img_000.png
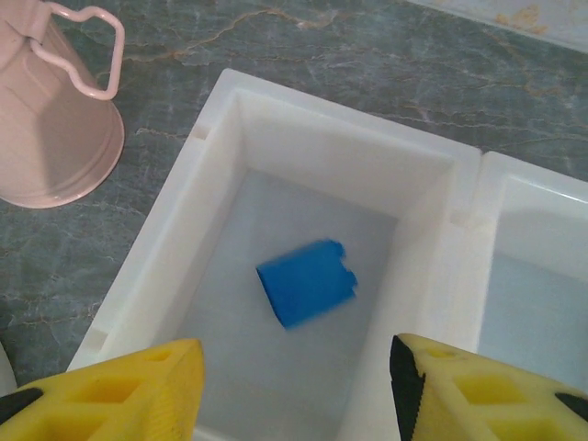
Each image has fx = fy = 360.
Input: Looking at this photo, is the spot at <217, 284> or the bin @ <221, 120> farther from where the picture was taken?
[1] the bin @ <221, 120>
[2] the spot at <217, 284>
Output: [2]
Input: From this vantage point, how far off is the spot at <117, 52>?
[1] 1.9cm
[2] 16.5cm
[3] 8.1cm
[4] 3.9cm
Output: [2]
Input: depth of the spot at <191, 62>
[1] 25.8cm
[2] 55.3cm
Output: [1]
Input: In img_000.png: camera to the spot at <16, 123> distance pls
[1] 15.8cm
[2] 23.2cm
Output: [1]
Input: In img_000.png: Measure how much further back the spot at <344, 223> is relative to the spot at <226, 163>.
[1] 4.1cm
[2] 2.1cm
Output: [1]
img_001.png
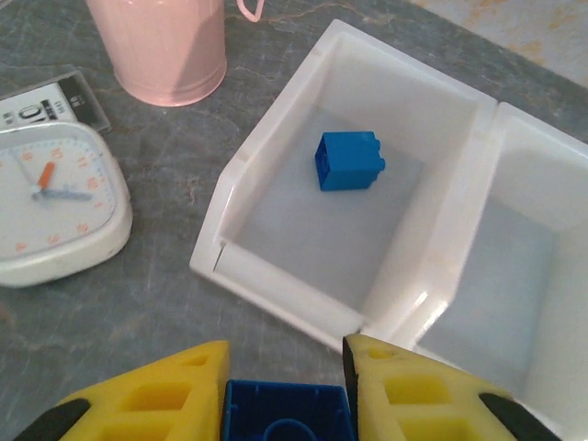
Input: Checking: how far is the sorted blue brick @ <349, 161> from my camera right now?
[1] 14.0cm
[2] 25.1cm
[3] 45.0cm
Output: [2]
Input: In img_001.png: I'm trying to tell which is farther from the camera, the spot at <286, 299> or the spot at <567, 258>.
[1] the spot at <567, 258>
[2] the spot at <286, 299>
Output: [1]
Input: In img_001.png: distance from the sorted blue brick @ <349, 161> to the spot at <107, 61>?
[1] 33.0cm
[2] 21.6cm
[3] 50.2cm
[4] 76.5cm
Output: [2]
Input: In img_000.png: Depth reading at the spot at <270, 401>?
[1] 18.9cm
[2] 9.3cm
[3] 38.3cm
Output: [1]
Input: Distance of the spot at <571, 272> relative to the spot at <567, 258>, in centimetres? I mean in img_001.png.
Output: 1.5cm
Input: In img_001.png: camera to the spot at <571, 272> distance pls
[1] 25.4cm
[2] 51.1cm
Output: [1]
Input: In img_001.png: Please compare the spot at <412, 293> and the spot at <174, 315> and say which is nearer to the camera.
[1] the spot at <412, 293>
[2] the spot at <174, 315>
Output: [1]
